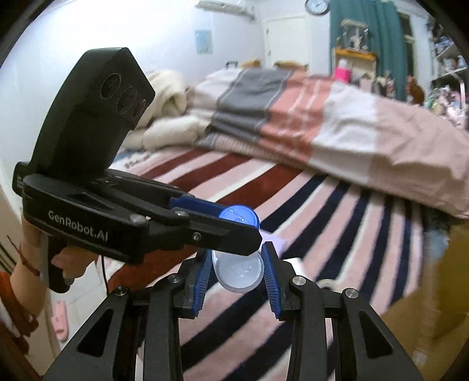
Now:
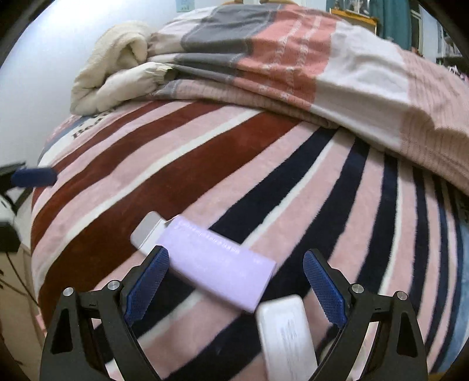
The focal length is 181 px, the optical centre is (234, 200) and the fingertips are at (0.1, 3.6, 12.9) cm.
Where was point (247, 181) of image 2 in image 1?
[269, 209]
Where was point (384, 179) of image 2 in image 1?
[357, 205]
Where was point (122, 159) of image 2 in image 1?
[186, 192]
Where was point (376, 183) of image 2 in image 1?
[348, 208]
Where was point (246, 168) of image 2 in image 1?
[267, 202]
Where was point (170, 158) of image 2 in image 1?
[220, 195]
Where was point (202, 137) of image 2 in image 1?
[239, 181]
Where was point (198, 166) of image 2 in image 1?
[238, 201]
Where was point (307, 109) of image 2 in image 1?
[306, 164]
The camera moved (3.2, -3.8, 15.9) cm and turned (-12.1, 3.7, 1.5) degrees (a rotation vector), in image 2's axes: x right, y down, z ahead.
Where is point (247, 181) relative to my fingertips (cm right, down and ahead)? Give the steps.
Match in image 1: (269, 209)
Lens distortion: small
Without the rotation = (269, 209) rotated by (12.1, -3.7, -1.5) degrees = (257, 170)
Parallax in y = 170 − 181 = -11 px
Pixels from centre = 170 − 200 = -30 px
Depth = (focal length × move down − pixels from centre × move ahead) / parallax = (181 × (-3.8) − (-30) × 15.9) / (-11) = (-687.8 − (-477)) / (-11) = -210.8 / (-11) = 19.2 cm
Right of the camera = (x − centre x) × depth / focal length = (247 − 234) × 19.2 / 181 = 1.4 cm
Down from the camera = (y − centre y) × depth / focal length = (181 − 200) × 19.2 / 181 = -2.0 cm
From the fingertips = (right, down, depth) − fingertips = (1.4, -2.0, 19.2) − (0.1, 3.6, 12.9) = (1.3, -5.6, 6.3) cm
Would closing now pinch that exact spot? no
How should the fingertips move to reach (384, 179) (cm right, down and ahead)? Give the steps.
Match in image 1: (357, 205)
Lens distortion: too large to triangulate
Depth ≈ 20.2 cm
Right of the camera ≈ 22.6 cm
Down from the camera ≈ -3.2 cm
From the fingertips = (right, down, depth) − fingertips = (22.6, -3.2, 20.2) − (0.1, 3.6, 12.9) = (22.5, -6.8, 7.3) cm
Would closing now pinch that exact spot? no
